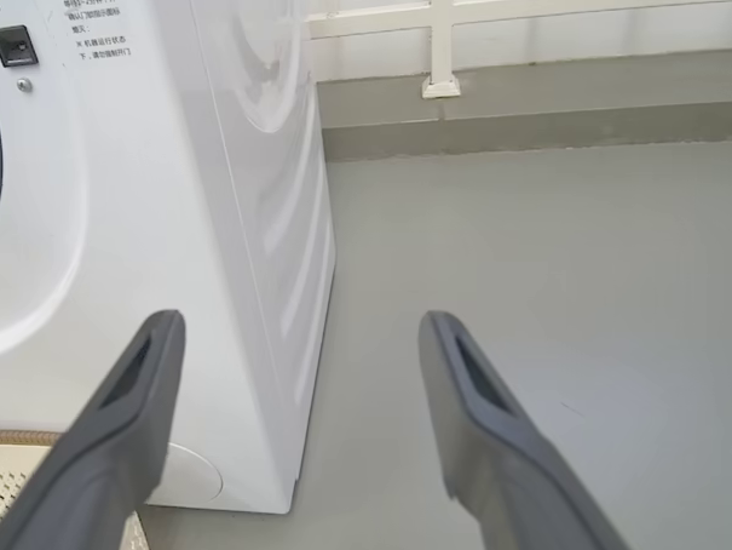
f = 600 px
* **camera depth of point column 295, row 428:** 57 cm
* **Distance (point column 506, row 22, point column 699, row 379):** 86 cm
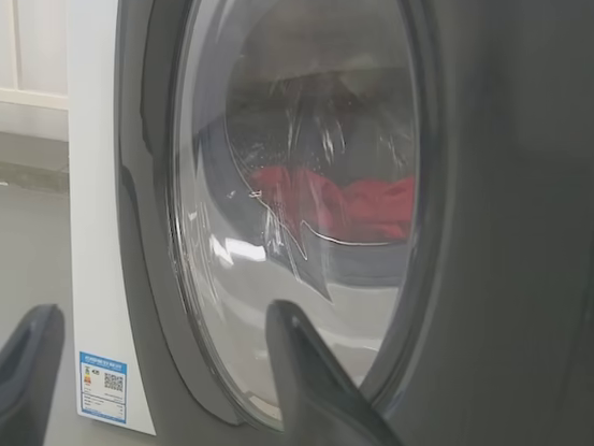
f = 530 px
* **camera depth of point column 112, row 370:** 59 cm
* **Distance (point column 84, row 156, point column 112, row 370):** 26 cm
